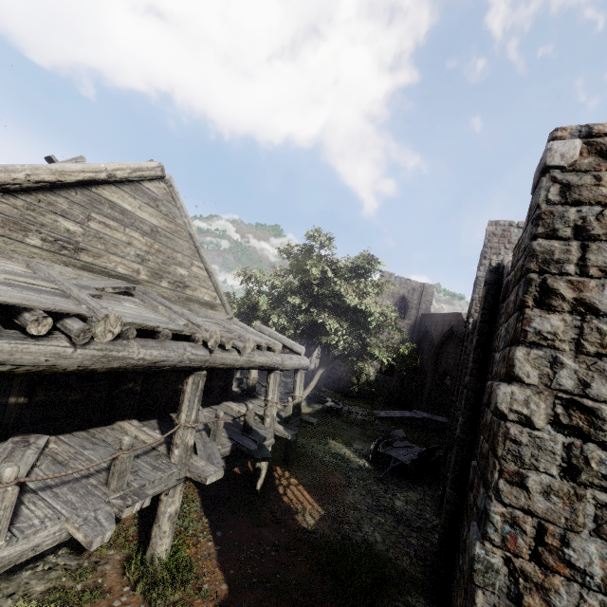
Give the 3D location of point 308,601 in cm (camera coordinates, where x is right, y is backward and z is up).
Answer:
(10, -593, -583)

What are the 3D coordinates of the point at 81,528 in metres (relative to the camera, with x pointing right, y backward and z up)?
(-2.80, -3.82, -2.84)

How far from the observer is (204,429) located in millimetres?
7750

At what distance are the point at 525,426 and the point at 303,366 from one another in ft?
32.1

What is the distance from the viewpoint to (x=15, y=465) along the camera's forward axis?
3502mm

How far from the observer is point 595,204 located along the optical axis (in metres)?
2.65

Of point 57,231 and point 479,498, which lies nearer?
point 479,498

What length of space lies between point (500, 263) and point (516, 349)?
5.97 meters

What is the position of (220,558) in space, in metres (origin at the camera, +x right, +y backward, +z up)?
(-1.79, -6.56, -5.50)

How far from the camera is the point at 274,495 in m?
9.45

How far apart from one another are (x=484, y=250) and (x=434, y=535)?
1393 cm

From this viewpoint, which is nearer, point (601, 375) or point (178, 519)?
point (601, 375)

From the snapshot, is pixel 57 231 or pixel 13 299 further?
pixel 57 231

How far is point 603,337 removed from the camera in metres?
2.44

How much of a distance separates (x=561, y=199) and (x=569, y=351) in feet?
4.53

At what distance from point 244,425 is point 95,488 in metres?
4.38

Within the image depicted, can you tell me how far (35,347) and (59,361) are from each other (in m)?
0.34

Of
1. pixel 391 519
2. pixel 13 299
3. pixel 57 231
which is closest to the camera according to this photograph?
pixel 13 299

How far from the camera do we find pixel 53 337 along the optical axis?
3.87 metres

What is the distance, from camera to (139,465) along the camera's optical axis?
554 centimetres

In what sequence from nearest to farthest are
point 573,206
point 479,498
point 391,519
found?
point 573,206, point 479,498, point 391,519

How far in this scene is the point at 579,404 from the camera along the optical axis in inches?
95.0

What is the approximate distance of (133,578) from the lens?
550 cm
